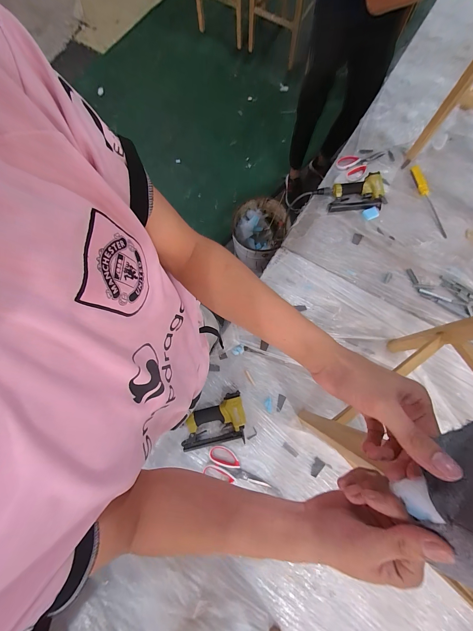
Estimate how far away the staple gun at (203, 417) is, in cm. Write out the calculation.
Opposite edges: (185, 425), (245, 415)
Real size ~ 17.7 cm
Apparent size = sqrt((245 - 185)**2 + (425 - 415)**2) = 61 px
Focal length ~ 260 px
Distance from the camera = focal length * real size / apparent size = 260 * 17.7 / 61 = 75.4 cm
